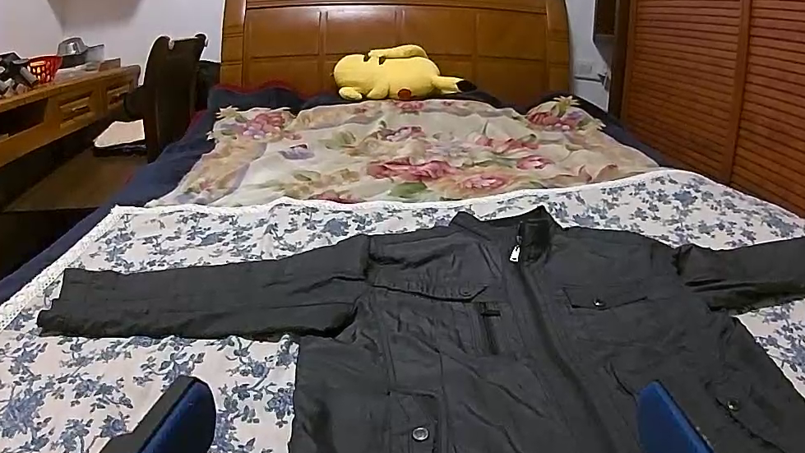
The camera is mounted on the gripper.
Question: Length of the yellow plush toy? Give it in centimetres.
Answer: 37.6 centimetres

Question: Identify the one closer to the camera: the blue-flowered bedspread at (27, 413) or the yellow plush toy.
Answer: The blue-flowered bedspread

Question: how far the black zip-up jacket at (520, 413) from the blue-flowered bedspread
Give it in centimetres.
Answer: 46.1 centimetres

